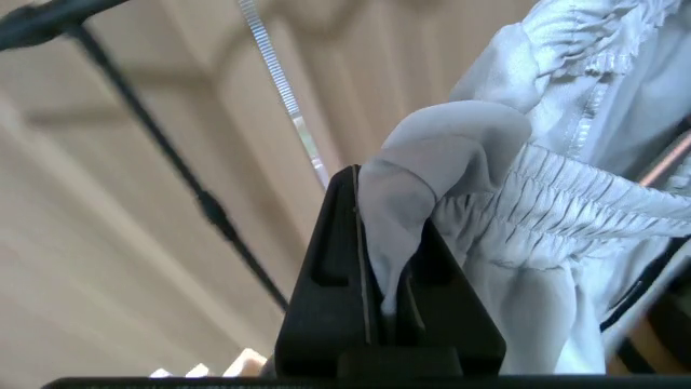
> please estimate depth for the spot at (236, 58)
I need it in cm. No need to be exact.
59 centimetres.
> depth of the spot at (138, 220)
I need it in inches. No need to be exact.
30 inches.
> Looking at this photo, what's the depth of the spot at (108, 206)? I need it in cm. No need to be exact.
73 centimetres.
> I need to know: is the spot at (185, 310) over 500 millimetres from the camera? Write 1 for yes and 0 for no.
1
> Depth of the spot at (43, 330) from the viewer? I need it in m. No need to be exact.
1.01 metres.
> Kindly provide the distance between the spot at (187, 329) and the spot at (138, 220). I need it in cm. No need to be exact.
52 centimetres.
